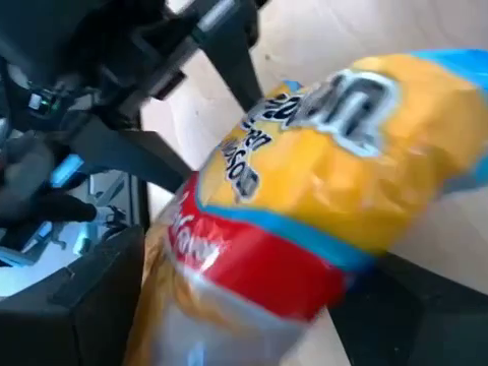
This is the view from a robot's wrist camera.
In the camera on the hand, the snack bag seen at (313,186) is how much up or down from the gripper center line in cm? Just 3.4 centimetres up.
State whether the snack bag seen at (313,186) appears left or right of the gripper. Right, as far as I can tell.
